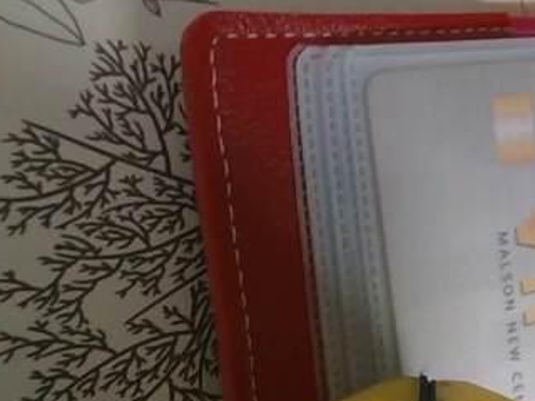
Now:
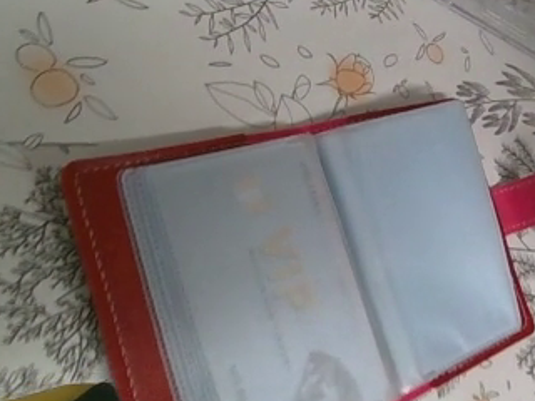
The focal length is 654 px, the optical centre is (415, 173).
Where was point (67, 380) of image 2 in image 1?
out of view
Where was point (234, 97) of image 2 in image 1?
out of view
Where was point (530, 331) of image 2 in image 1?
out of view
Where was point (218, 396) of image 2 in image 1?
out of view
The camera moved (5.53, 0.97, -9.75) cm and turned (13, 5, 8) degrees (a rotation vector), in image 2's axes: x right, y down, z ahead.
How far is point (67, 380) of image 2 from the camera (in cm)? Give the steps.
Same point in image 1: out of view, so can't triangulate
Depth ≈ 17.0 cm
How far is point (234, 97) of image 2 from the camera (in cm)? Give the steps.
Same point in image 1: out of view, so can't triangulate
Depth ≈ 22.1 cm
